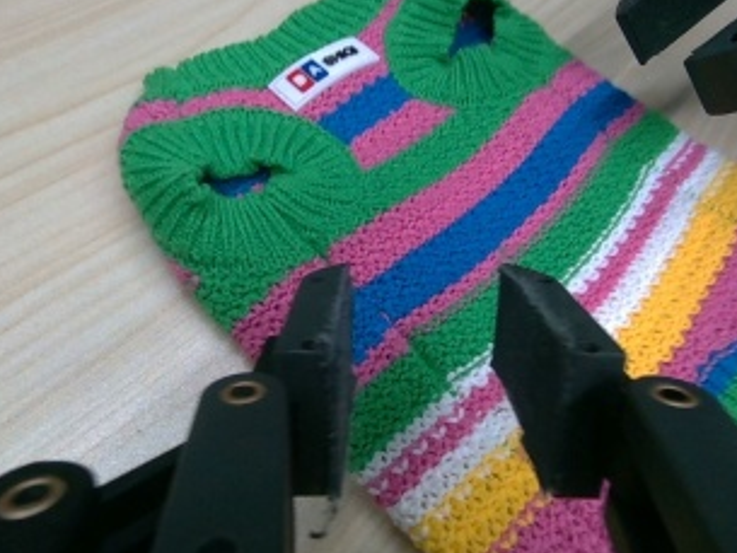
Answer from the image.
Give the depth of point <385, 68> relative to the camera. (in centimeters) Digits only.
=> 18.2
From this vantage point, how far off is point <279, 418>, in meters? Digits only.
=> 0.064
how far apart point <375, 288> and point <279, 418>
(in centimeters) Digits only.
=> 7.7
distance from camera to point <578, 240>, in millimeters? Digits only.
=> 154
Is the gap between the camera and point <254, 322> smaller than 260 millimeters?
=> Yes.
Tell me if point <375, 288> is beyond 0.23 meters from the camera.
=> No.
